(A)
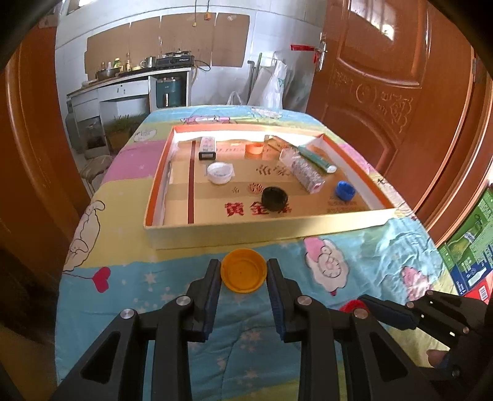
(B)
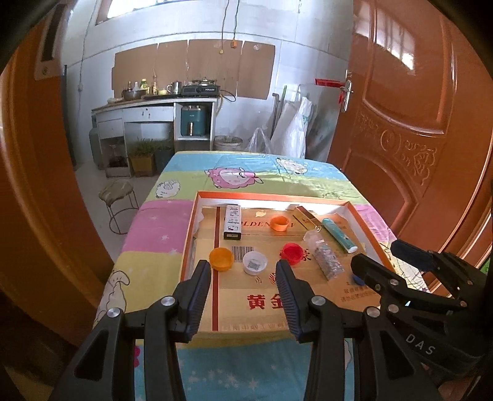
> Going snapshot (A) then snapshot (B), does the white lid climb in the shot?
No
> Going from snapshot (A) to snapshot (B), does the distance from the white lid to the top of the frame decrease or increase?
Increase
